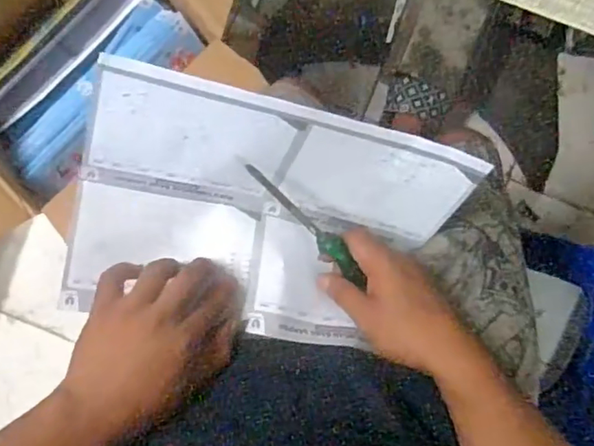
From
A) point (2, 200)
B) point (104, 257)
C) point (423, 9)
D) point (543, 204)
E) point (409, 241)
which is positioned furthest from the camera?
point (543, 204)

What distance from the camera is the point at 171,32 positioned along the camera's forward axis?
2.416 ft

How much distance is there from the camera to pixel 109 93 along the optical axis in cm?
37.3

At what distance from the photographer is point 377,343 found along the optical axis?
0.42 m

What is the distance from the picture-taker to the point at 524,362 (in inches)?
18.71

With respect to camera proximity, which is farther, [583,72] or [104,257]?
[583,72]

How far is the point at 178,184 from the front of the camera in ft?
1.46

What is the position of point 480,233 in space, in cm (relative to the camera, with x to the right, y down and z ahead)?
(16.3, 0.9, 50.5)

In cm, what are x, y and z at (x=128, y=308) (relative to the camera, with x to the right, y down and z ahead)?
(-12.2, 6.1, 39.0)

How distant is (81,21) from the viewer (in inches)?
30.22

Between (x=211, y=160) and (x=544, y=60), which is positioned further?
(x=544, y=60)

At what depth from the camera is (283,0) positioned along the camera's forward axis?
1.03 m

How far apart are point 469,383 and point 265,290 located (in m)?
0.17

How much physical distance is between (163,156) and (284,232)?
123 mm

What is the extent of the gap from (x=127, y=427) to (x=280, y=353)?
0.414 feet

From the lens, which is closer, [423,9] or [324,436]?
[324,436]

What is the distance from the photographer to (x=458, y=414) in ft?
1.31

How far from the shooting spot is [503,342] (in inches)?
18.14

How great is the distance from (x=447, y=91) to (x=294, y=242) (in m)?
0.59

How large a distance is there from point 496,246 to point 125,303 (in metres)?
0.32

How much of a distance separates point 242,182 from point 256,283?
0.08m

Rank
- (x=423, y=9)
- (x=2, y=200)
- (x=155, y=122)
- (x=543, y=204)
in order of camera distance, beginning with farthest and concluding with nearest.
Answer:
(x=543, y=204), (x=423, y=9), (x=2, y=200), (x=155, y=122)

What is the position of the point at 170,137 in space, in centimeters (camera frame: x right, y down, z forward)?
(-9.6, -6.4, 40.9)
